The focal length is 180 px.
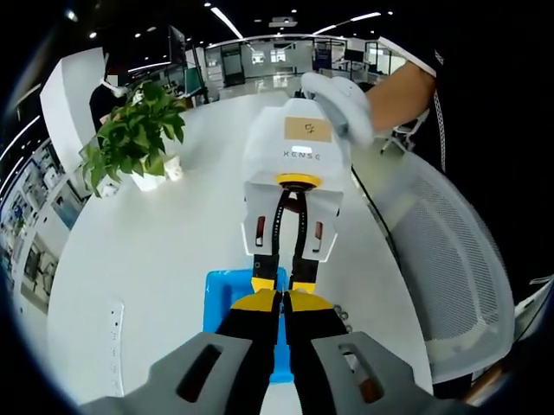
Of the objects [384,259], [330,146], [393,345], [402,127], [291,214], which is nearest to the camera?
[330,146]

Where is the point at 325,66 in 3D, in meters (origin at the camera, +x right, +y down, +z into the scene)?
(1.359, -4.201, 4.053)

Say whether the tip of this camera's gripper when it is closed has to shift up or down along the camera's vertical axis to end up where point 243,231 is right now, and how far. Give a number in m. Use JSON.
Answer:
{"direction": "up", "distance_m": 0.038}

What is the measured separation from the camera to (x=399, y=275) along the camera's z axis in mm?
268

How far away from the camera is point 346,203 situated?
0.401m

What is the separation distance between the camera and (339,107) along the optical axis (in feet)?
0.299

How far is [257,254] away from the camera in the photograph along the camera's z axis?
0.156 metres

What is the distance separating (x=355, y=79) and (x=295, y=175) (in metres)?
5.633

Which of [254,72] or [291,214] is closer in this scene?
[291,214]

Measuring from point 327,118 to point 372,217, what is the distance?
33.4cm

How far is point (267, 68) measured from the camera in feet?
13.748

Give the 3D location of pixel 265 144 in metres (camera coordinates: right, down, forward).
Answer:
(-0.008, -0.034, 0.093)

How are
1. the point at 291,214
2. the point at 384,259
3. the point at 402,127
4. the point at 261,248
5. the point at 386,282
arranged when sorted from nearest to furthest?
1. the point at 261,248
2. the point at 386,282
3. the point at 384,259
4. the point at 291,214
5. the point at 402,127

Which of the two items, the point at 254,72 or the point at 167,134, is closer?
the point at 167,134

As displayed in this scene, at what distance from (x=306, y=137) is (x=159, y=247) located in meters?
0.410

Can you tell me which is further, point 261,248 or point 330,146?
point 261,248

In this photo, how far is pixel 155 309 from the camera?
0.249 metres

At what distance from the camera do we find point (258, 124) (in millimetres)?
102

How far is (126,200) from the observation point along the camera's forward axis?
1.608ft

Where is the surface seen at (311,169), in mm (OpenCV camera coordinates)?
(16, -20, 92)

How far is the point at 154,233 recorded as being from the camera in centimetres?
37.8

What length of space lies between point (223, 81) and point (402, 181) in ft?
19.324

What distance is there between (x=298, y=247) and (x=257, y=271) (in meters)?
0.042

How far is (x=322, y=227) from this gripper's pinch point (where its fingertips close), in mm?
65

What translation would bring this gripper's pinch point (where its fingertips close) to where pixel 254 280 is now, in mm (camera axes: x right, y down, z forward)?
(-27, 6, 38)

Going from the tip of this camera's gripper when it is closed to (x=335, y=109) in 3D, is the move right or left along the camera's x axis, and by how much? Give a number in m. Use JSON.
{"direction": "right", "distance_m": 0.030}

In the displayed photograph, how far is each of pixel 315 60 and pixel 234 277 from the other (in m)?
5.917
